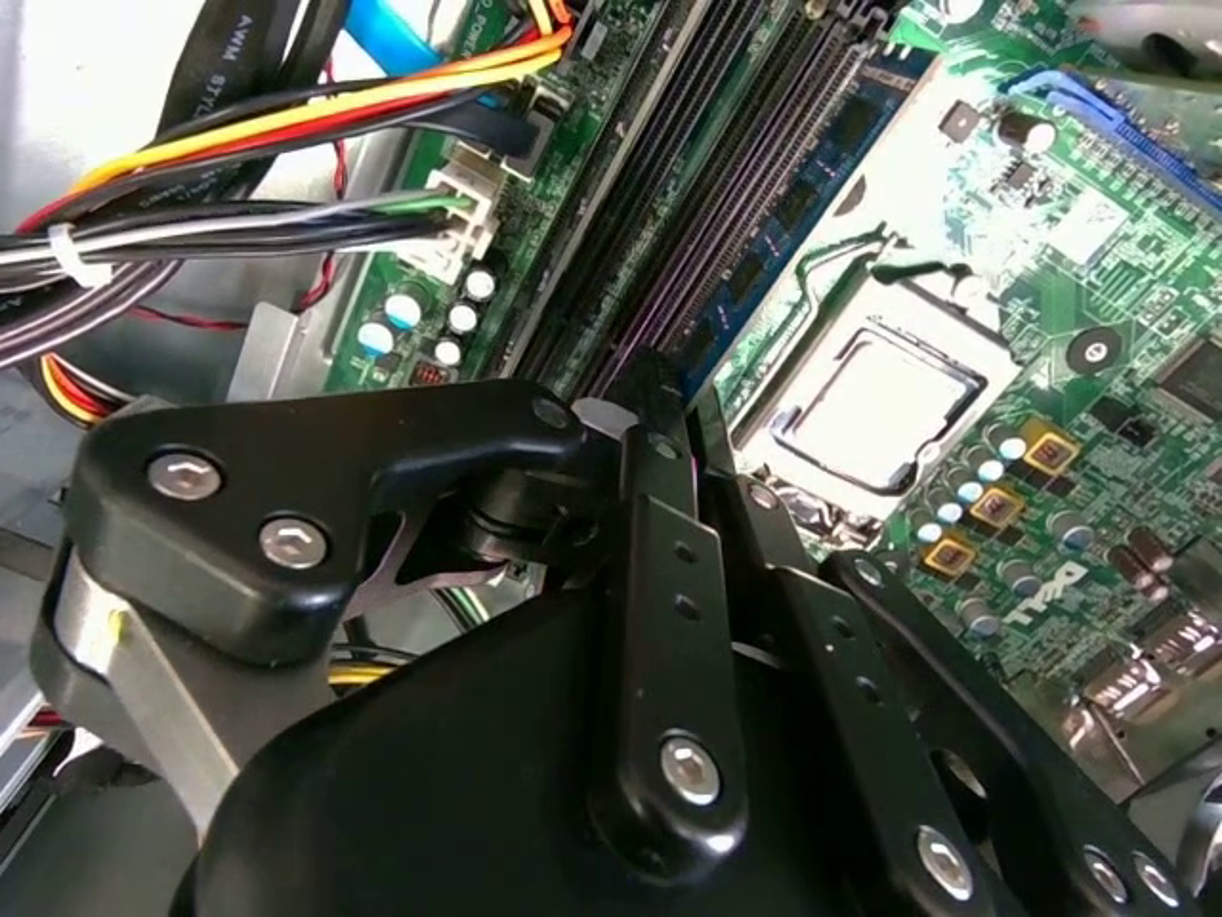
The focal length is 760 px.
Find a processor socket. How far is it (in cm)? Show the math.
Location: (898, 367)
Edges: (808, 489), (948, 300)
Apparent span = sqrt((948 - 808)^2 + (489 - 300)^2) = 235 px
Real span ≈ 5.5 cm
Distance = focal length * real span / apparent span = 760 * 5.5 / 235 = 17.8 cm
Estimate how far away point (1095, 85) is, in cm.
12.8
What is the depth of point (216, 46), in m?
0.097
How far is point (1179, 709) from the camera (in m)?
0.218
